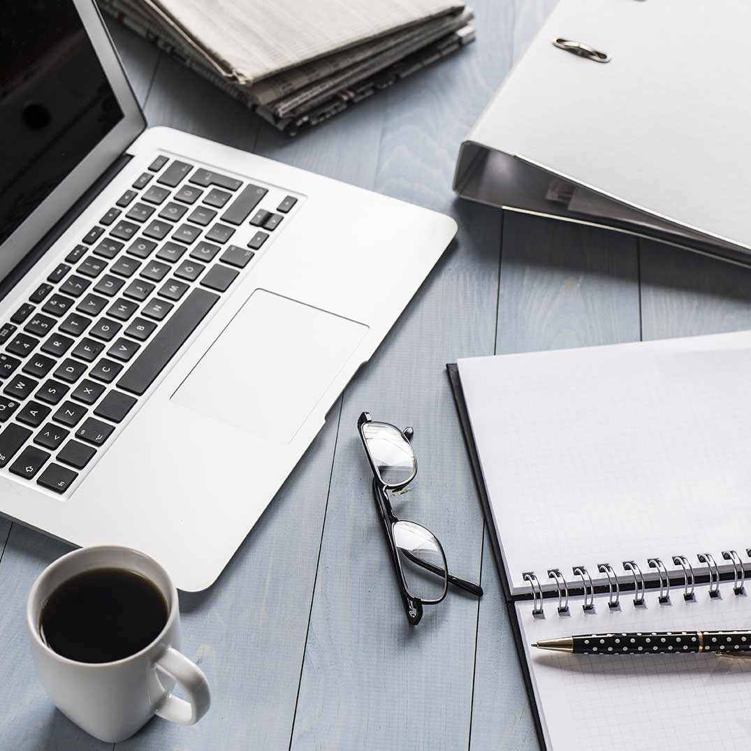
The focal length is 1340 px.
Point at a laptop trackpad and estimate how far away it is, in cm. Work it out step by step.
Position in the image: (270, 366)
Edges: (191, 409), (352, 321)
Size in pixels = √((352 - 191)² + (409 - 321)²) = 183 px
Actual size ≈ 11.8 cm
Distance from the camera = focal length · actual size / size in pixels = 1340 · 11.8 / 183 = 86.4 cm
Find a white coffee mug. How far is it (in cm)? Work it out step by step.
Position in the image: (119, 679)
Edges: (59, 559), (151, 717)
Size in pixels = √((151 - 59)² + (717 - 559)²) = 183 px
Actual size ≈ 9.4 cm
Distance from the camera = focal length · actual size / size in pixels = 1340 · 9.4 / 183 = 68.8 cm
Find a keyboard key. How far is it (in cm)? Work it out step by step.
Position in the image: (167, 341)
Edges: (126, 390), (209, 292)
Size in pixels = √((209 - 126)² + (390 - 292)²) = 128 px
Actual size ≈ 8.4 cm
Distance from the camera = focal length · actual size / size in pixels = 1340 · 8.4 / 128 = 87.9 cm
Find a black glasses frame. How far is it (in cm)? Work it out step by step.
Position in the image: (393, 519)
Edges: (363, 412), (432, 603)
Size in pixels = √((432 - 363)² + (603 - 412)²) = 203 px
Actual size ≈ 11.9 cm
Distance from the camera = focal length · actual size / size in pixels = 1340 · 11.9 / 203 = 78.6 cm
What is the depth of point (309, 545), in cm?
80.1
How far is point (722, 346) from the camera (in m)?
0.884
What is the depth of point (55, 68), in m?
0.896
